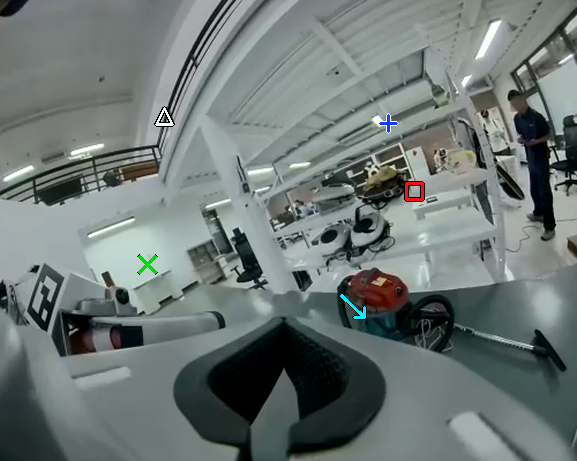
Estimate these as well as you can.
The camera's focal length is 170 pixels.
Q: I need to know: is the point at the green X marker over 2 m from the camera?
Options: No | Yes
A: Yes
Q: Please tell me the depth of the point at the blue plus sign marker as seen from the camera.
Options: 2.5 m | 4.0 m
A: 4.0 m
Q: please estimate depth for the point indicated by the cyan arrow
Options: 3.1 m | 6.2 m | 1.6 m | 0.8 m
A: 0.8 m
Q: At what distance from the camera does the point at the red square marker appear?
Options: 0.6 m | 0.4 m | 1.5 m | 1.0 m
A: 1.0 m
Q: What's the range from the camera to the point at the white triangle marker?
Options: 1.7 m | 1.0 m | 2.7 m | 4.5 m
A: 2.7 m
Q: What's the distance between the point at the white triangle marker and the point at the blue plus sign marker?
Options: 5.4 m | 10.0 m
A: 5.4 m
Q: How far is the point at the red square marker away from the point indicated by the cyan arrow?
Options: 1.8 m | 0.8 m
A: 0.8 m
